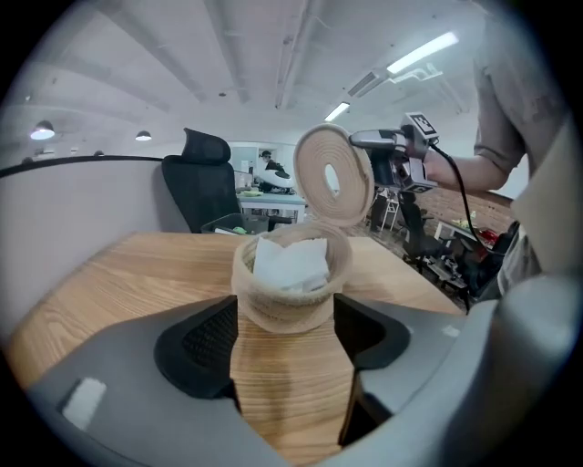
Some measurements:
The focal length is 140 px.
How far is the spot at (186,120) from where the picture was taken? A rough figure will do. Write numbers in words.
three hundred fifty-two centimetres
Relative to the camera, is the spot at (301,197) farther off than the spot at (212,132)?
nope
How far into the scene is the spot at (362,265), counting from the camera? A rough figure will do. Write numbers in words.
twenty-eight centimetres
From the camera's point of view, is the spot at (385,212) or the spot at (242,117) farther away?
the spot at (242,117)
